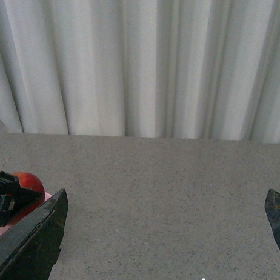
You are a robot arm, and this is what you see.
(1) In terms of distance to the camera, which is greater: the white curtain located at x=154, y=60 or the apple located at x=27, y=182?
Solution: The white curtain
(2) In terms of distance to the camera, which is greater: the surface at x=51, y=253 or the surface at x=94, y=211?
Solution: The surface at x=94, y=211
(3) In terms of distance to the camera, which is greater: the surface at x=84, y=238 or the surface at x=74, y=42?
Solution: The surface at x=74, y=42
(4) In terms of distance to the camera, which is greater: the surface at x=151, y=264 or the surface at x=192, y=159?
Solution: The surface at x=192, y=159
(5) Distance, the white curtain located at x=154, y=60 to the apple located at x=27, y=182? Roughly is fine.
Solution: About 42 cm
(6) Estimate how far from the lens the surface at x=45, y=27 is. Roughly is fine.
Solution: About 59 cm
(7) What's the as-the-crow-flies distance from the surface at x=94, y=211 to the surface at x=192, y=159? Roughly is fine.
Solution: About 30 cm
